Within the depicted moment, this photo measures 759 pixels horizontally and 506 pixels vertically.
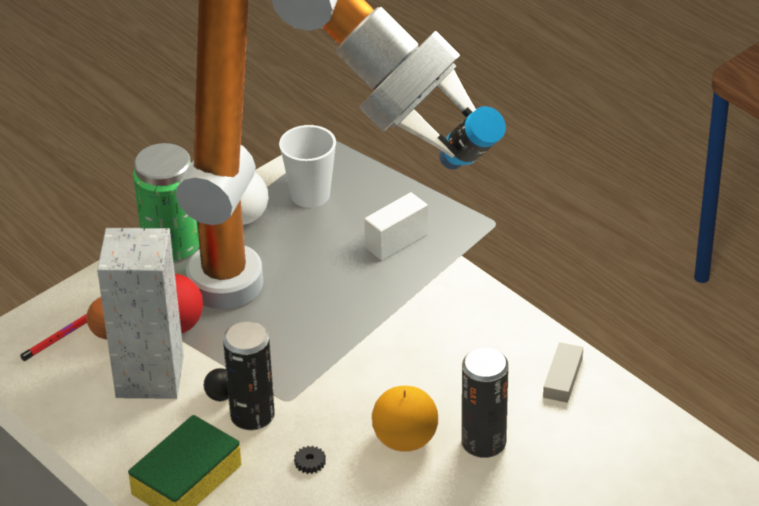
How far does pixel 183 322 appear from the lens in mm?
2629

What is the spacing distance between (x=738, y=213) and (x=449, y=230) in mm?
1414

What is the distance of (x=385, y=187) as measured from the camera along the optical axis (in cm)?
287.2

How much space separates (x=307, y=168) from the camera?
2.787 m

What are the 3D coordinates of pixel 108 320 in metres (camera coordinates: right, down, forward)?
(-0.314, 0.078, 2.503)

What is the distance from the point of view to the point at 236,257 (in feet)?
8.775

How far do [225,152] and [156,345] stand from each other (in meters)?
0.242

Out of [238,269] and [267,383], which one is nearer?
[267,383]

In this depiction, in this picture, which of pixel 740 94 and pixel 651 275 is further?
pixel 651 275

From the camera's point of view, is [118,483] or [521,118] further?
[521,118]

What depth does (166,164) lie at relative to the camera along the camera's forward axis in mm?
2692

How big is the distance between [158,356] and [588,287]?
5.070ft

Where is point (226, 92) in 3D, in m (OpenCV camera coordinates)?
(-0.177, -0.185, 2.490)

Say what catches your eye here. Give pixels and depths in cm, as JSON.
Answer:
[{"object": "block", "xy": [396, 226], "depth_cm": 274.5}, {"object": "box", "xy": [141, 312], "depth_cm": 249.2}]

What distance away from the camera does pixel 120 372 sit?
255.9 cm

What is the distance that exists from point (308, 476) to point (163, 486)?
17.3cm

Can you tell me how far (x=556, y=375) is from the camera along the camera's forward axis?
257.6cm

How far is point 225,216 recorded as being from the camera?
2596 millimetres
